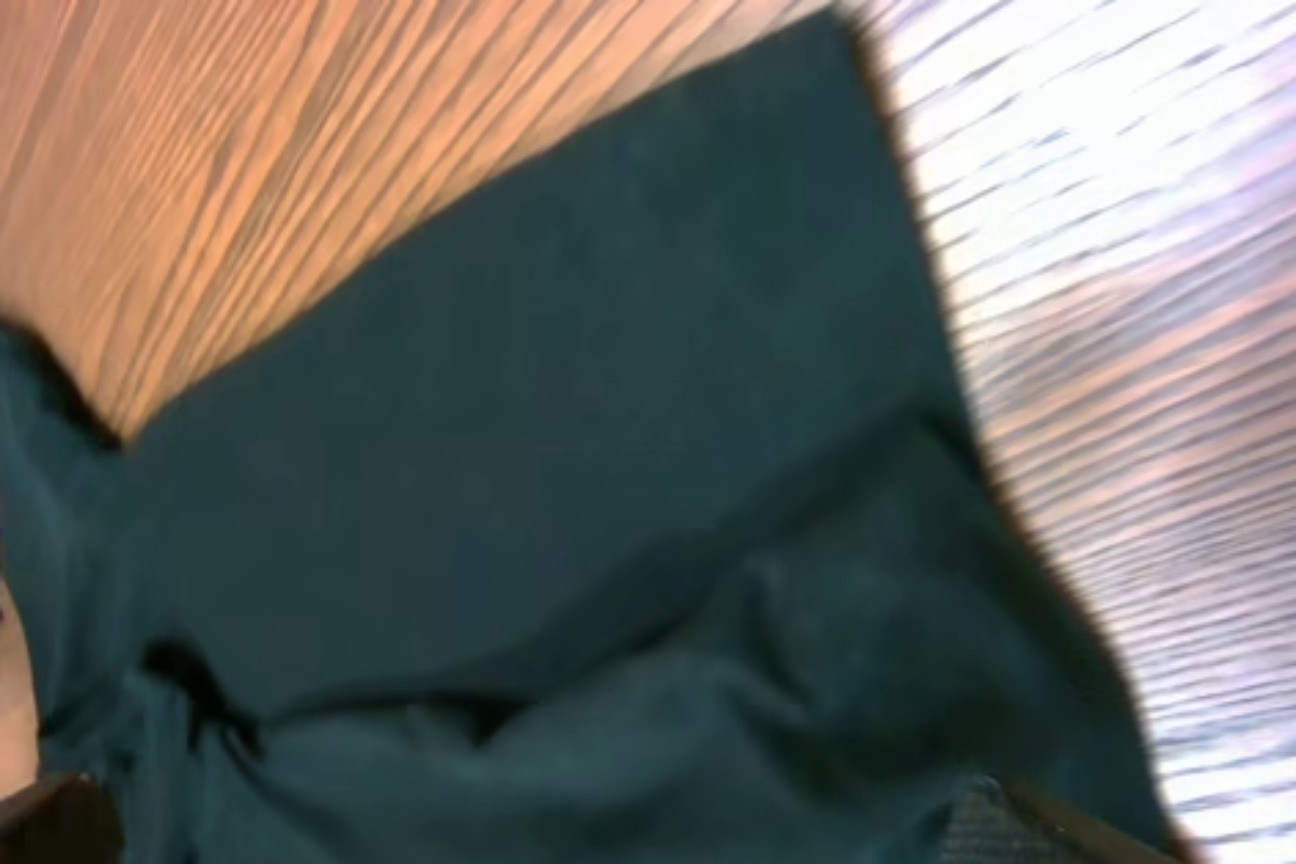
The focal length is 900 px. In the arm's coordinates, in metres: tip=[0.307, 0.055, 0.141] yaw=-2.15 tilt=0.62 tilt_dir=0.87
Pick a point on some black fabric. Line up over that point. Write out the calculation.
Black fabric: pixel (554, 628)
Going straight down, the gripper lands at: (905, 461)
Offset right in the picture ≈ -0.101 m
Offset up in the picture ≈ -0.078 m
Picture right, in the arm's axes = (cos(yaw), sin(yaw)) = (cos(-2.15), sin(-2.15)) = (-0.547, -0.837)
Picture up, in the arm's axes = (-sin(yaw), cos(yaw)) = (0.837, -0.547)
Move = offset right * picture right + offset up * picture up = -0.101 * (-0.547, -0.837) + (-0.078) * (0.837, -0.547) = (-0.010, 0.127) m
Goal = tip + move = (0.307, 0.055) + (-0.010, 0.127) = (0.297, 0.182) m
Distance to move = sqrt((-0.010)^2 + 0.127^2) = 0.127 m
Lined up to begin with (within 0.02 m)? 0.127 >= 0.02, so no
